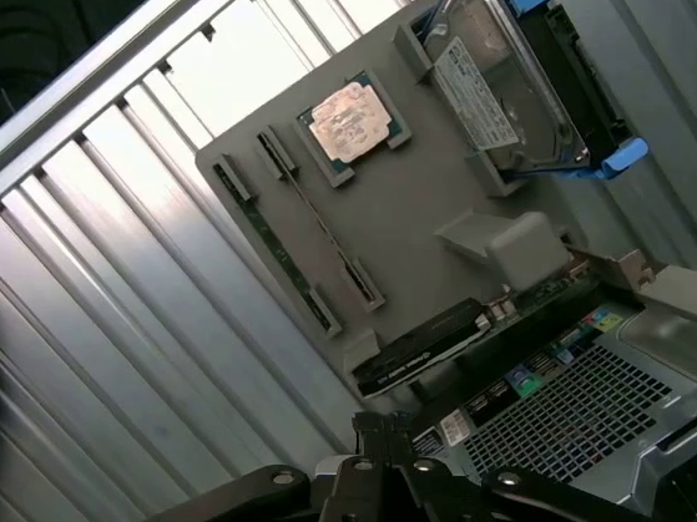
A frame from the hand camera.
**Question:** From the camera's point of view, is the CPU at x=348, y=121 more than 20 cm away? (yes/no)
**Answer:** Yes

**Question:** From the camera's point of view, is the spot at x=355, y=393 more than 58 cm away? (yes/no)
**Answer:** No

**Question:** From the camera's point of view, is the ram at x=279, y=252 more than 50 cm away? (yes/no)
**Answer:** No

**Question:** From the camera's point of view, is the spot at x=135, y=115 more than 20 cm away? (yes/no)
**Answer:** Yes

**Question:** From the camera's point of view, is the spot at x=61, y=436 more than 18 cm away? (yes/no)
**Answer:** Yes

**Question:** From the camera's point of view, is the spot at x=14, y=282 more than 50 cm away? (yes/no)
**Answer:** No

